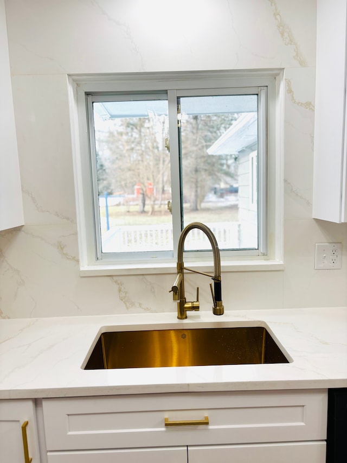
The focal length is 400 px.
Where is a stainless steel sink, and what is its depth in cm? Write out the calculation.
Position in the image: (184, 347)
Edges: (92, 350), (276, 344)
Apparent size = √((276 − 92)² + (350 − 344)²) = 184 px
Actual size ≈ 75.1 cm
Depth = focal length × actual size / apparent size = 400 × 75.1 / 184 = 163.3 cm
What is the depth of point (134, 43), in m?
1.605
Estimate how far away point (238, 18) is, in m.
1.595
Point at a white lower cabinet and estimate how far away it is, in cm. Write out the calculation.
Position in the image: (187, 426)
Edges: (44, 429), (324, 424)
Apparent size = √((324 − 44)² + (429 − 424)²) = 280 px
Actual size ≈ 89.0 cm
Depth = focal length × actual size / apparent size = 400 × 89.0 / 280 = 127.1 cm
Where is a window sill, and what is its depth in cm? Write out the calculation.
Position in the image: (172, 267)
Edges: (79, 271), (283, 264)
Apparent size = √((283 − 79)² + (271 − 264)²) = 204 px
Actual size ≈ 86.5 cm
Depth = focal length × actual size / apparent size = 400 × 86.5 / 204 = 169.6 cm
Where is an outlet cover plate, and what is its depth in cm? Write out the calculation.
Position in the image: (328, 255)
Edges: (314, 267), (341, 244)
Apparent size = √((341 − 314)² + (267 − 244)²) = 35 px
Actual size ≈ 15.0 cm
Depth = focal length × actual size / apparent size = 400 × 15.0 / 35 = 171.4 cm
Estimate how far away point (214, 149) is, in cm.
194.3
